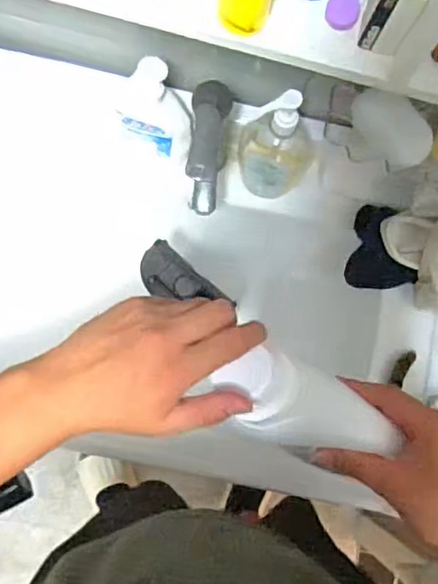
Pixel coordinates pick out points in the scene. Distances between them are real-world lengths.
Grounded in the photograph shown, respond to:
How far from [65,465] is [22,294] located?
719 mm

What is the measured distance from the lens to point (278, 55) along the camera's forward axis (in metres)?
0.44

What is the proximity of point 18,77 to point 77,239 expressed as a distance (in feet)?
0.76

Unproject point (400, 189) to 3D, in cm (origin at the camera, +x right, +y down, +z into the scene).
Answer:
(23.0, -13.0, 72.0)

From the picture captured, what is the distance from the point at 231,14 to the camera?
423mm

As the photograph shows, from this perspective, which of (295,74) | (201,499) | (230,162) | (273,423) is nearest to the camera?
(273,423)

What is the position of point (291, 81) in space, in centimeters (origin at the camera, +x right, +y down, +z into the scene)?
(8.9, -25.7, 69.8)

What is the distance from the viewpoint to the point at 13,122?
31.27 inches

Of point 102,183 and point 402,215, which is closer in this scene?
point 402,215

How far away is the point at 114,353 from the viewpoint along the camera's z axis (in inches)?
15.20

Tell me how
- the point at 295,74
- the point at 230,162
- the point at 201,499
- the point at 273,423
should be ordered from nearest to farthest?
the point at 273,423
the point at 295,74
the point at 230,162
the point at 201,499

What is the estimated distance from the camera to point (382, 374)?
2.531 feet

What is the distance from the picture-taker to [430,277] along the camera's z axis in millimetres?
715

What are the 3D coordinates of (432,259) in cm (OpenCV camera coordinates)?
(26.6, -4.1, 70.6)

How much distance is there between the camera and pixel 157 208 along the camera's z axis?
860 mm

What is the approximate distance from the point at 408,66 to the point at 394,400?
0.26m

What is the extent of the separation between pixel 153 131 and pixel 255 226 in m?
0.21

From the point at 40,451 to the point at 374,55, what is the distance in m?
0.38

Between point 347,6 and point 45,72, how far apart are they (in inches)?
20.16

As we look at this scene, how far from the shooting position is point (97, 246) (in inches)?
33.63

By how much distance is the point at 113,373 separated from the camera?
0.39m

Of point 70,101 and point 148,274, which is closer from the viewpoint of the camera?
point 148,274

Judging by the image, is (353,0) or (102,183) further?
(102,183)
